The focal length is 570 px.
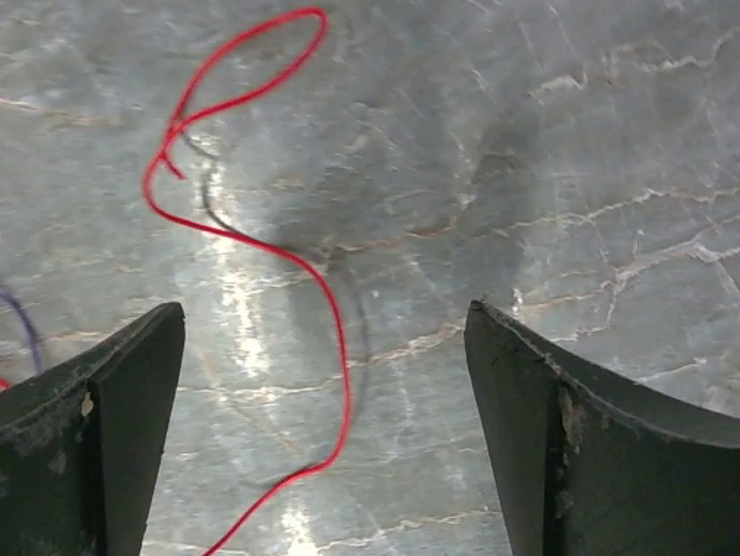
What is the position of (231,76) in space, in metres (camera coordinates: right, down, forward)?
(-0.043, -0.063, 0.174)

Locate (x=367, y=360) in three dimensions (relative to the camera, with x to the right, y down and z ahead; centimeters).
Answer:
(-0.1, 2.8, 20.0)

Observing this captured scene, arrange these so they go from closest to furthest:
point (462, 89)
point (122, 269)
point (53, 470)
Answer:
1. point (53, 470)
2. point (462, 89)
3. point (122, 269)

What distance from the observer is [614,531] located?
3.06 inches

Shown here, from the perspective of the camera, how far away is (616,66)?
0.546ft

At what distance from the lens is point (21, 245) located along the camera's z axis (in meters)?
0.196

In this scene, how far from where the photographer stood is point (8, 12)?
0.172 m

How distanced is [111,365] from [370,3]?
125 mm

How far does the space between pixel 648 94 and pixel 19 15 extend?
19.7 cm

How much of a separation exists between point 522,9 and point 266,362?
0.458ft

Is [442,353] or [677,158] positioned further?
[442,353]

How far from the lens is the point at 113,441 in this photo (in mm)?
100

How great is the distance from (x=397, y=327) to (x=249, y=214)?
0.062 metres

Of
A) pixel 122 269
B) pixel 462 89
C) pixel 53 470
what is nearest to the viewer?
pixel 53 470

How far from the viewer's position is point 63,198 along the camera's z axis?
190mm

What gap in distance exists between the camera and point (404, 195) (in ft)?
0.596

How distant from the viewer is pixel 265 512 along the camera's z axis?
0.727 ft

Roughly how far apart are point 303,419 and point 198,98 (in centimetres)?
11.7

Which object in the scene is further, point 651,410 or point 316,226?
point 316,226

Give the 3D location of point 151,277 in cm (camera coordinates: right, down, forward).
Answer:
(-7.7, 0.0, 19.6)

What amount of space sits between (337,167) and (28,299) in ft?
0.410

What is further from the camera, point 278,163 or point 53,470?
point 278,163

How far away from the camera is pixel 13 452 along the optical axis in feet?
0.224
